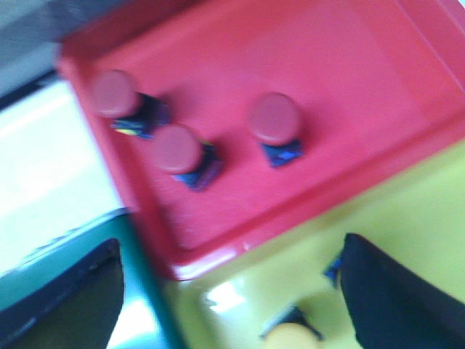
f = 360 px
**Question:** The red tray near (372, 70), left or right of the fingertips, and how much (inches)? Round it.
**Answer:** 5 in to the right

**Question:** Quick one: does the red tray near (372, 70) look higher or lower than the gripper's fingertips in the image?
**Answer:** higher

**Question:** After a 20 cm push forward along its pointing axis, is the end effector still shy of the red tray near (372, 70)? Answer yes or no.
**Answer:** yes

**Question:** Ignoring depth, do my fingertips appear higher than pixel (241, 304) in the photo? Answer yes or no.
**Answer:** yes

